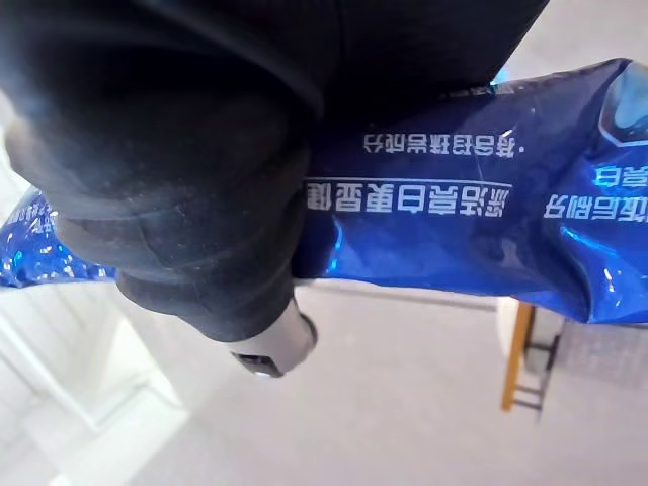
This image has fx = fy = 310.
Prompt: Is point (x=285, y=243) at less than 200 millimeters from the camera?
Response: yep

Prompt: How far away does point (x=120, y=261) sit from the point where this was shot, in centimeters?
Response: Estimated at 6.3 centimeters.

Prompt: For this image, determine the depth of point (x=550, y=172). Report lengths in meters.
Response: About 0.083 meters.

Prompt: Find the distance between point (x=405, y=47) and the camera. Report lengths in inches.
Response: That's 2.5 inches.

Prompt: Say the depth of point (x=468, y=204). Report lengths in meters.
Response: Point (x=468, y=204) sits about 0.088 meters away.

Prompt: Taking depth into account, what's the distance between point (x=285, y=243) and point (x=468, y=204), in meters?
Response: Estimated: 0.054 meters.

